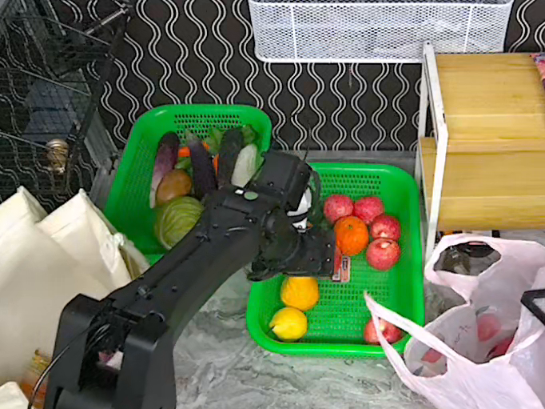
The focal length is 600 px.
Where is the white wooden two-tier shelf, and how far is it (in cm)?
(508, 144), 79.0 cm
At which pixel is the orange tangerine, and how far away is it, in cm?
(352, 232), 103.0 cm
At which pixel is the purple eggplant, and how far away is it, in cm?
(167, 156), 117.3 cm
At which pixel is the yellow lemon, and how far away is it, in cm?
(288, 322), 92.9 cm
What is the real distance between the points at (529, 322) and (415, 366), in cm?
19.1
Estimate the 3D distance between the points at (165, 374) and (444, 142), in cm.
44.4
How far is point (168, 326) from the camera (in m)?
0.508
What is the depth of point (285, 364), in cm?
94.2
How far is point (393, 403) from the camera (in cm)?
90.7
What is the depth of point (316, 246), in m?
0.820
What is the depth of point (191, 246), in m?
0.584
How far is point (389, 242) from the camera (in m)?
1.027
